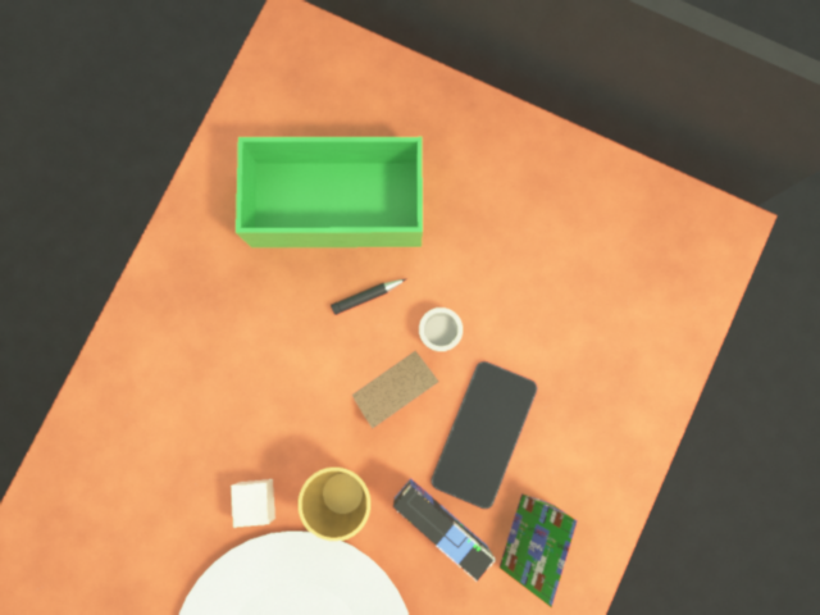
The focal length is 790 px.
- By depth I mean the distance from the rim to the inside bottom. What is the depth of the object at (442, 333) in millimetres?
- Approx. 24mm.
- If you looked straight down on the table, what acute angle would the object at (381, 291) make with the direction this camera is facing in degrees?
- Approx. 68°.
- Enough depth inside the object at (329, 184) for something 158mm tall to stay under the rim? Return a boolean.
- False
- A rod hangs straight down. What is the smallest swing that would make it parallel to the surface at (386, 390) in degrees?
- Approx. 48°.
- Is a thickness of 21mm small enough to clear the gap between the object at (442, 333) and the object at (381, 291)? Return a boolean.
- True
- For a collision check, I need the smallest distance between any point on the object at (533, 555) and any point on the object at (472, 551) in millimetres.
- Approx. 19mm.
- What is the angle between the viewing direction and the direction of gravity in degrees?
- Approx. 7°.
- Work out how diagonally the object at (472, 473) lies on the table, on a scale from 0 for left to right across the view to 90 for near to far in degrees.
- Approx. 68°.
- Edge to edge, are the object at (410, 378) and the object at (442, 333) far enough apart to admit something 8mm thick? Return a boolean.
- True
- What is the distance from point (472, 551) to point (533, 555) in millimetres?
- Approx. 65mm.
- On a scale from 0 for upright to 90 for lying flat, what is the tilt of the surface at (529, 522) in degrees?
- Approx. 17°.
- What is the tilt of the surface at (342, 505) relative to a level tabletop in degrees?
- Approx. 1°.
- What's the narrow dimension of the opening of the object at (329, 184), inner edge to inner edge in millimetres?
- Approx. 90mm.
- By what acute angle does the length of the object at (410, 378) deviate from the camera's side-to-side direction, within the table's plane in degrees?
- Approx. 35°.
